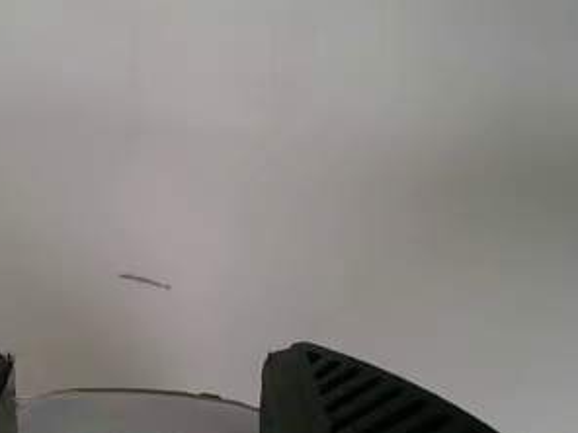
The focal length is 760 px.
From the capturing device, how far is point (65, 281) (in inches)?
12.19

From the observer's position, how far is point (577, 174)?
39.3cm

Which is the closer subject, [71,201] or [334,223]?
[71,201]

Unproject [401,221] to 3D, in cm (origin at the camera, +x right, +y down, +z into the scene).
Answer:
(5.0, 0.3, 36.0)

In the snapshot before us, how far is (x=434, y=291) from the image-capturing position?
0.354 m

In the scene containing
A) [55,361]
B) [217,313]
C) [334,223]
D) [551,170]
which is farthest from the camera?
[551,170]

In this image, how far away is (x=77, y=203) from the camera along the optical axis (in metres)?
0.321

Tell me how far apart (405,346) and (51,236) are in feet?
0.529

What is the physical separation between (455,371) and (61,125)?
0.205 meters

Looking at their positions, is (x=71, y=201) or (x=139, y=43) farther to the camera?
(x=139, y=43)

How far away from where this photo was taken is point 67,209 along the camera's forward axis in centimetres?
31.9

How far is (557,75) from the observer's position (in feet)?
1.338

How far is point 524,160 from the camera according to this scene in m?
0.388

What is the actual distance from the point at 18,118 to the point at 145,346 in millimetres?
114

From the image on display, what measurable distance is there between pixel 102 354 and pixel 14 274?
5.0 centimetres

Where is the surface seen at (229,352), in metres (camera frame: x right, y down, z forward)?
(-0.025, 0.058, 0.319)

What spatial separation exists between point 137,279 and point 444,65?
186mm

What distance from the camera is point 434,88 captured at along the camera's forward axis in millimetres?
387

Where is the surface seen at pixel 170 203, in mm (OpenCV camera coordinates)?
(-52, -5, 333)

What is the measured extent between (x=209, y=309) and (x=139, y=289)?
31mm

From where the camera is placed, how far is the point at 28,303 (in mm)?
303

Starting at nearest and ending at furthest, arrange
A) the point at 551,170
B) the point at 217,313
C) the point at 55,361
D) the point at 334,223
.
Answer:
the point at 55,361, the point at 217,313, the point at 334,223, the point at 551,170
